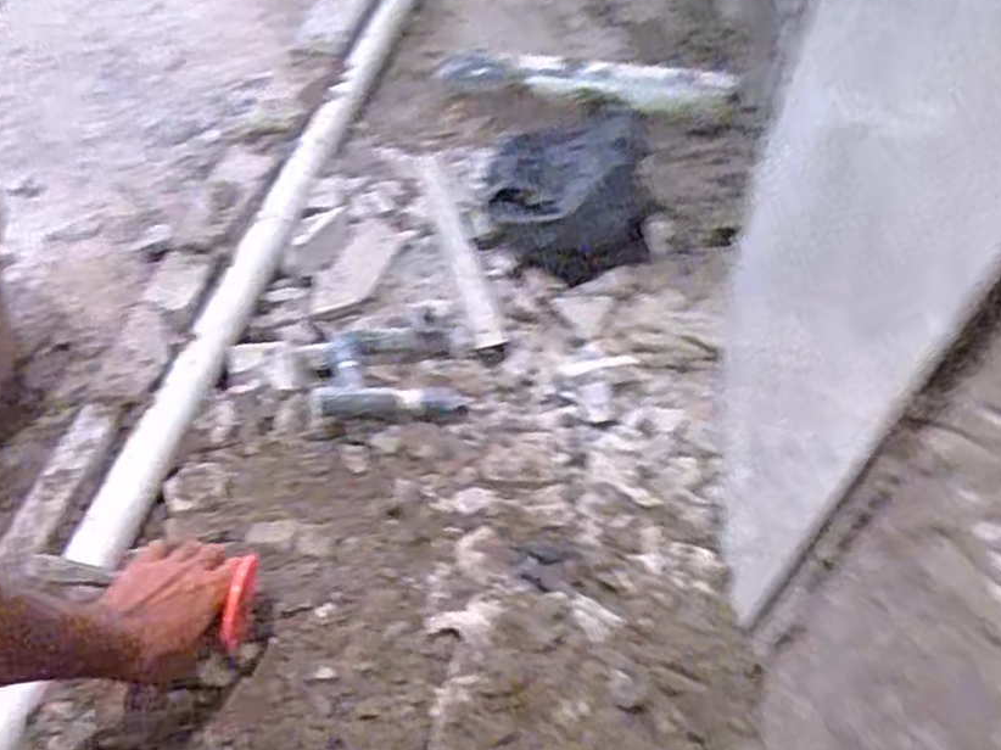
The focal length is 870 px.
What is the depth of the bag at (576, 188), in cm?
106.5
